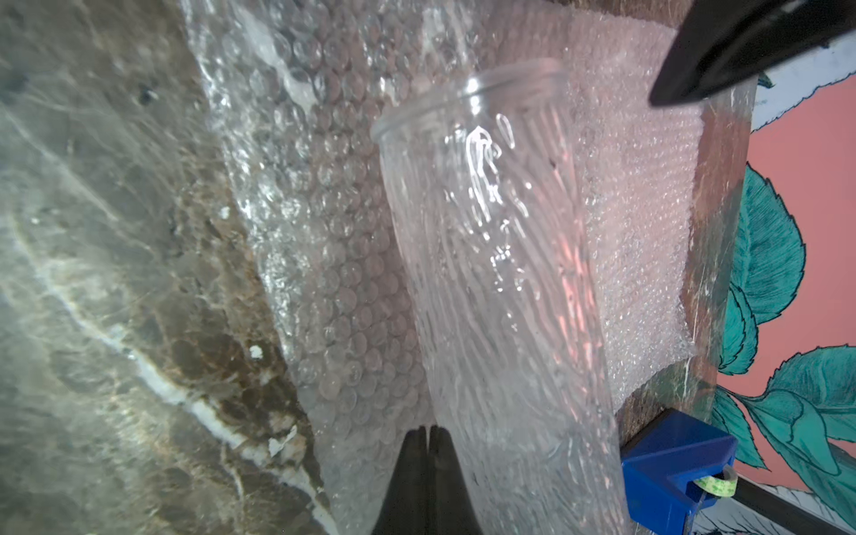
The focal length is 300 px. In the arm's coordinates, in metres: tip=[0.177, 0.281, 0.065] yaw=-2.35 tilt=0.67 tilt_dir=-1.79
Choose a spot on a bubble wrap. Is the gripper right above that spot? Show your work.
Bubble wrap: at (333, 259)
Where the gripper would land: (360, 376)
Error right in the picture ~ -0.012 m
Error up in the picture ~ 0.051 m
Picture right, in the arm's axes = (cos(yaw), sin(yaw)) = (cos(-2.35), sin(-2.35)) = (-0.703, -0.711)
Picture up, in the arm's axes = (-sin(yaw), cos(yaw)) = (0.711, -0.703)
Move = error right * picture right + error up * picture up = -0.012 * (-0.703, -0.711) + 0.051 * (0.711, -0.703) = (0.045, -0.027) m
New position = tip + move = (0.177, 0.281) + (0.045, -0.027) = (0.222, 0.254) m
Distance to move = sqrt(0.045**2 + (-0.027)**2) = 0.052 m
Lined up (within 0.02 m)? 0.052 >= 0.02, so no
